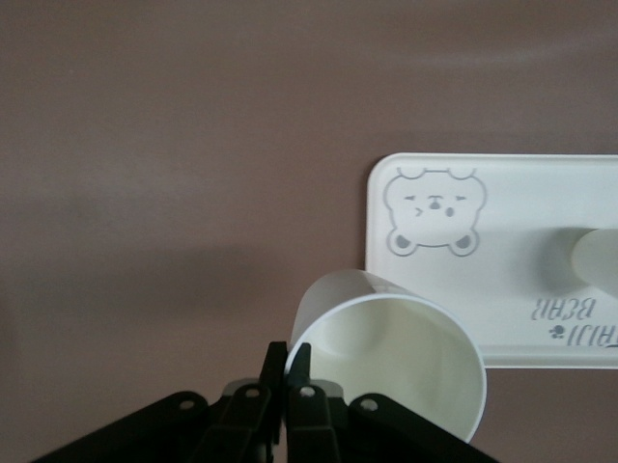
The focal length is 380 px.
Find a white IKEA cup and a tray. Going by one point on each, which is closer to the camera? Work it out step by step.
White IKEA cup: at (382, 340), depth ≈ 21.5 cm
Tray: at (477, 231), depth ≈ 38.0 cm
Comparison: 21.5 < 38.0
Closer to the camera: white IKEA cup
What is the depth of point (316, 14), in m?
0.357
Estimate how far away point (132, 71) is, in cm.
36.4
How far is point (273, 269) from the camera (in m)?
0.389
